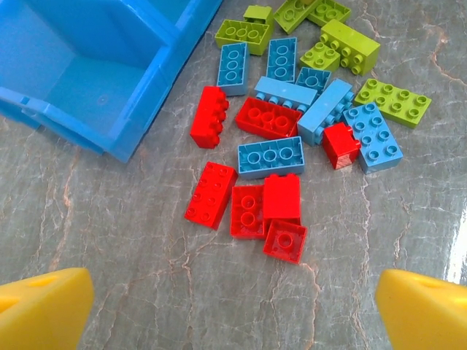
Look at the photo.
fingertips past the light blue brick located at (279, 157) after moving the gripper 0.4 m forward? (yes/no)

Yes.

To avoid the red lego located at (208, 204), does the gripper go right or left?

Right.

Quick one: left or right to back the gripper off from the light blue brick located at (279, 157)?

Left.

